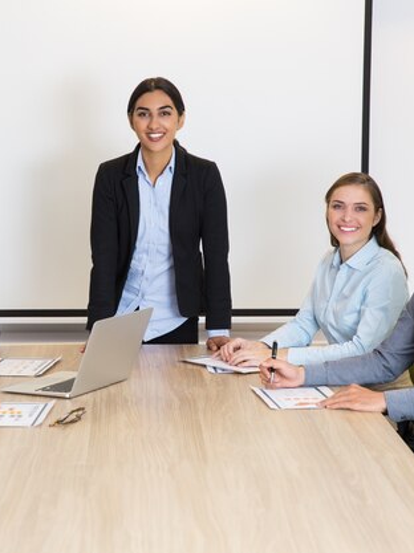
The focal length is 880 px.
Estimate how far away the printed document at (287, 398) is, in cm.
239.1
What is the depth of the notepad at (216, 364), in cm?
275.4
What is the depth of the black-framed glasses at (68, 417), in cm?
215.5
